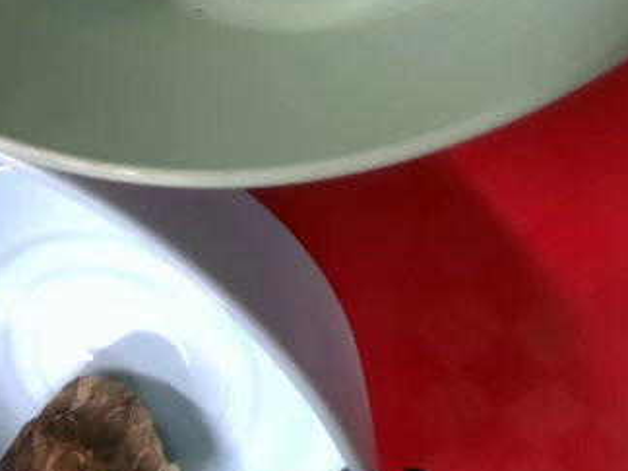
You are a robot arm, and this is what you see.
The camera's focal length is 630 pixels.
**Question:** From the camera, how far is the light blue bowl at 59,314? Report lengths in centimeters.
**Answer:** 12.3

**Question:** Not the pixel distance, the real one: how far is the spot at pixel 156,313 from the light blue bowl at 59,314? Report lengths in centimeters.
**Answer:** 1.7

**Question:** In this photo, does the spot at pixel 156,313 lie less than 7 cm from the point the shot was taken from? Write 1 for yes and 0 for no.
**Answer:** 0

